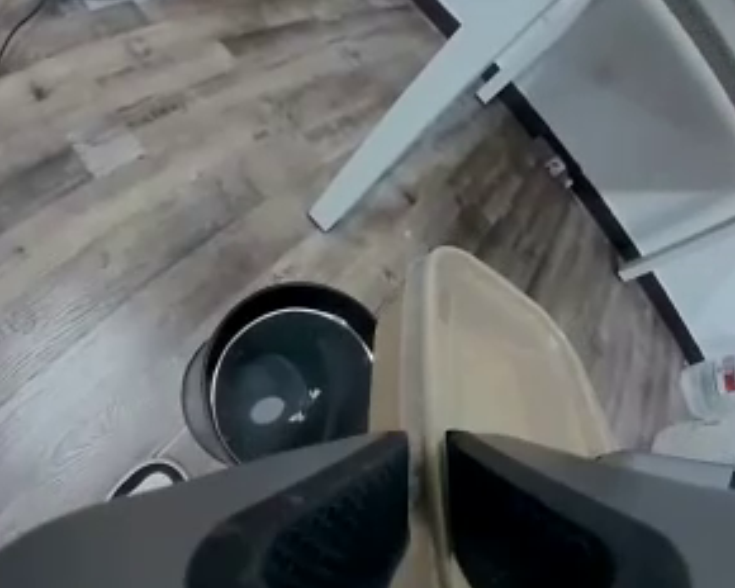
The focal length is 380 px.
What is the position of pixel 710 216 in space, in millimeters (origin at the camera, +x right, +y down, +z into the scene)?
(1413, -292, 1216)

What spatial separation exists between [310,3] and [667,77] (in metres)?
1.30

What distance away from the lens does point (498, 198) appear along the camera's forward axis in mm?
1182

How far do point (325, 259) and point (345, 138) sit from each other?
1.149 ft

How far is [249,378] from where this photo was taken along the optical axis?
0.64m

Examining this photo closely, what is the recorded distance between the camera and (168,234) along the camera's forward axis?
0.66 metres

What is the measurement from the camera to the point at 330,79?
3.215 feet

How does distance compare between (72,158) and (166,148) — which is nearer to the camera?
(72,158)

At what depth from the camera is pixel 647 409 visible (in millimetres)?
1279

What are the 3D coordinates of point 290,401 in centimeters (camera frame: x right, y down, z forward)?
(-13.2, 18.2, 65.6)

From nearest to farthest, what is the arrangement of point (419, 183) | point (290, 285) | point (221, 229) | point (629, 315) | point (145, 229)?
point (290, 285), point (145, 229), point (221, 229), point (419, 183), point (629, 315)

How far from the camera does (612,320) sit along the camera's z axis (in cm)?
132.7

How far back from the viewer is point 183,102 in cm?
74.5

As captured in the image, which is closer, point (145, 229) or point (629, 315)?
point (145, 229)

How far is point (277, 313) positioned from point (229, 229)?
335mm

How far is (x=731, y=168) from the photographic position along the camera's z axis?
1.06 meters

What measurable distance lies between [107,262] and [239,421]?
1.105 ft

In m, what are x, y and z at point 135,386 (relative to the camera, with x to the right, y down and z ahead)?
(-0.361, 0.148, 0.573)

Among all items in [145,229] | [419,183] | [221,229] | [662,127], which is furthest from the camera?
[662,127]

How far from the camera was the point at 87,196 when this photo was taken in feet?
1.99

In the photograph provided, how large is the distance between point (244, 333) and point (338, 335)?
12.5 cm

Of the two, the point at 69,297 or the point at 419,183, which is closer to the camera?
the point at 69,297

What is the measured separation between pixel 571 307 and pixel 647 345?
1.957ft
